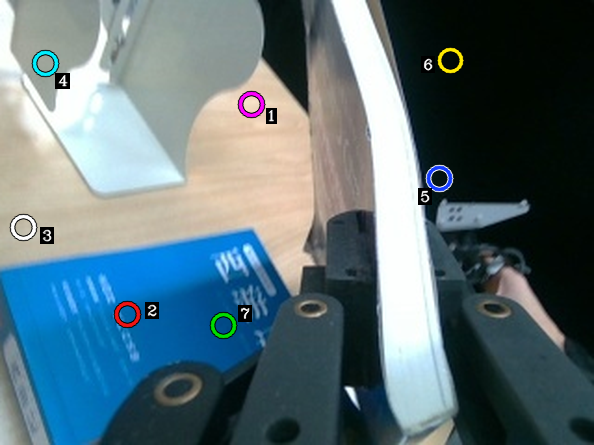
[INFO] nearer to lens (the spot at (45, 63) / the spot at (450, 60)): The spot at (45, 63)
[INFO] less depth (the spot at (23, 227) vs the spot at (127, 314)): The spot at (127, 314)
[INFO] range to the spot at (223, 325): 0.272m
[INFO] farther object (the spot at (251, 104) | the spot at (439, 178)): The spot at (439, 178)
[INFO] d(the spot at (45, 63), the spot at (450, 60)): 1.086m
